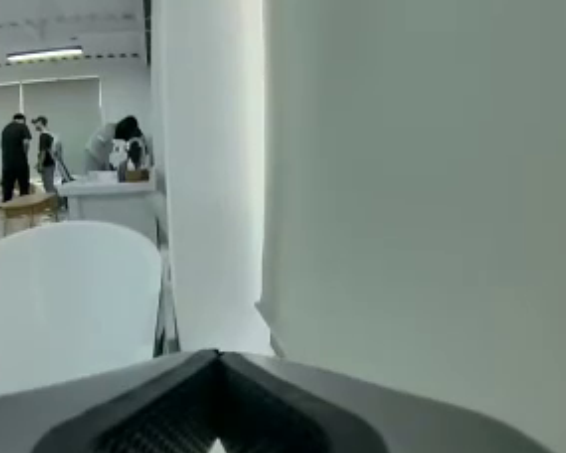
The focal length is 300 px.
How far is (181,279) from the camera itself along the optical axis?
1.912 ft

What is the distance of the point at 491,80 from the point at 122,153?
5.189 feet

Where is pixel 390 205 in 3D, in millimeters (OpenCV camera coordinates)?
(96, -18, 268)

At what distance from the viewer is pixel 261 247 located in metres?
0.625

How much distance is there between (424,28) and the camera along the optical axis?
19.5 centimetres

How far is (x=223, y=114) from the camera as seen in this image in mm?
523

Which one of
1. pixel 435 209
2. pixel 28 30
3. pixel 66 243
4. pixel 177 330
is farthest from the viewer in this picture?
pixel 28 30

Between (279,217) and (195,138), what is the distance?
0.211m

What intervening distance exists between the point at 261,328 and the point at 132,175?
1057 mm

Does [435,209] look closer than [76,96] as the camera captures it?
Yes

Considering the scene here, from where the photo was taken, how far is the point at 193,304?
23.78 inches

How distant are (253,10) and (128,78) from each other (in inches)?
158.61

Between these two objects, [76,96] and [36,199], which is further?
[76,96]

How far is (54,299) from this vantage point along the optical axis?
726 millimetres

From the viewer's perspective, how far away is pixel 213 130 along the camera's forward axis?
0.525 m

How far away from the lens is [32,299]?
2.260 feet

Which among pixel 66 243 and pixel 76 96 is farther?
pixel 76 96

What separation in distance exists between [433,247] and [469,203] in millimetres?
47

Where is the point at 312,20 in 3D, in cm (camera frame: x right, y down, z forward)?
(4.6, -25.7, 33.3)

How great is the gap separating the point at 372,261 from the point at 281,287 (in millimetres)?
267

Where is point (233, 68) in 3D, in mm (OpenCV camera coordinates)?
(-85, -292, 505)

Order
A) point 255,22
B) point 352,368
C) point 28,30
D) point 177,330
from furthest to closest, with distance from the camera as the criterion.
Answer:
point 28,30 > point 177,330 > point 255,22 > point 352,368

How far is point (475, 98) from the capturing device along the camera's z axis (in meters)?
0.174
